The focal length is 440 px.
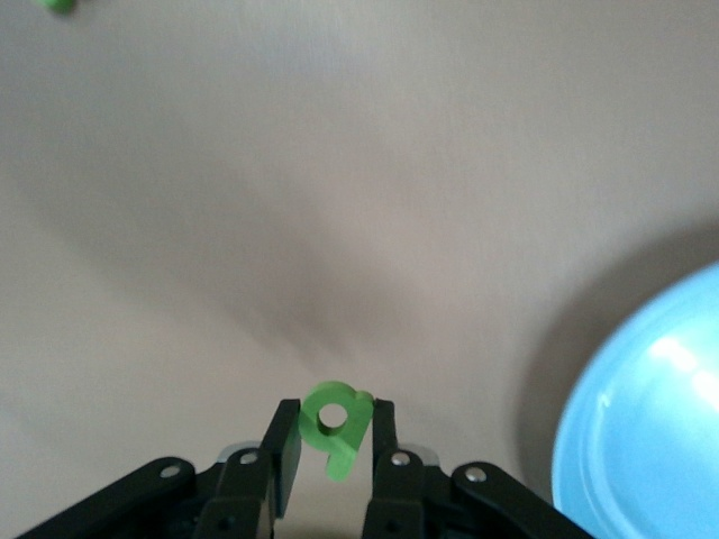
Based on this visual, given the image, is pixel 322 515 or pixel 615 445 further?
pixel 322 515

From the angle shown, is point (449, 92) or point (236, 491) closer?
point (236, 491)

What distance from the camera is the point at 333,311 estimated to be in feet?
0.677

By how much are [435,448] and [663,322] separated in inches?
4.58

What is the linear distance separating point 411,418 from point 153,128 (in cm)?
18.4

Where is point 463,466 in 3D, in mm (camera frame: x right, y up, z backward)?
(26, -51, -114)

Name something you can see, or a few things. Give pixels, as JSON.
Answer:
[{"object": "green letter", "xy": [334, 425]}]

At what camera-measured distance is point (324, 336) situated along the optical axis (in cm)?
20.9

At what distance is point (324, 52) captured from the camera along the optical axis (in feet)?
0.601

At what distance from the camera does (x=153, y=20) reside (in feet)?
0.625

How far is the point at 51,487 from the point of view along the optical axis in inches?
9.97

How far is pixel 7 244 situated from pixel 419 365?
8.66 inches

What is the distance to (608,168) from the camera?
6.95 inches

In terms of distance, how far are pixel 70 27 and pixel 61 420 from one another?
8.00 inches

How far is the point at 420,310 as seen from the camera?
0.200 m

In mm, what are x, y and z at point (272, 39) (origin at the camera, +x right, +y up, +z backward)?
(-39, 100, -185)

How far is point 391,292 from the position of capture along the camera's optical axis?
0.657 feet

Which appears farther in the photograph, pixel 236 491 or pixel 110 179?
pixel 110 179
